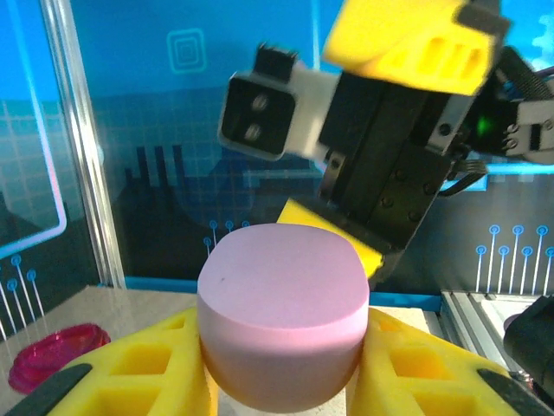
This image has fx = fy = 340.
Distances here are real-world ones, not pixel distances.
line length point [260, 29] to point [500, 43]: 22.1 inches.
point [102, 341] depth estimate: 15.1 inches.
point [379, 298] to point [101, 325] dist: 20.6 inches.
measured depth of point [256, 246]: 3.4 inches.
